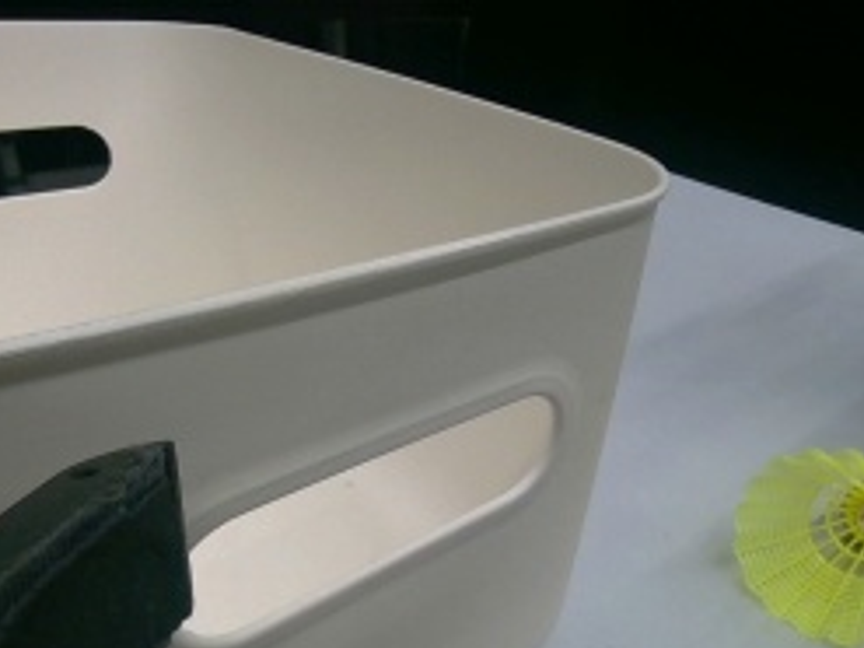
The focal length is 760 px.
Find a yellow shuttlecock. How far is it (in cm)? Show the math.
Position in the image: (830, 548)
Edge pixels: (834, 453), (834, 642)
Apparent size = 642 - 453 = 189 px
True size: about 6.3 cm
Distance from the camera = focal length * true size / apparent size = 760 * 6.3 / 189 = 25.3 cm
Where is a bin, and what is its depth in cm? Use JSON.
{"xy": [250, 183], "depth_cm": 31.6}
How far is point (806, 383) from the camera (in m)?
0.405
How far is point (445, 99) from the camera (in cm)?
22.3
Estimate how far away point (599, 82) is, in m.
0.922
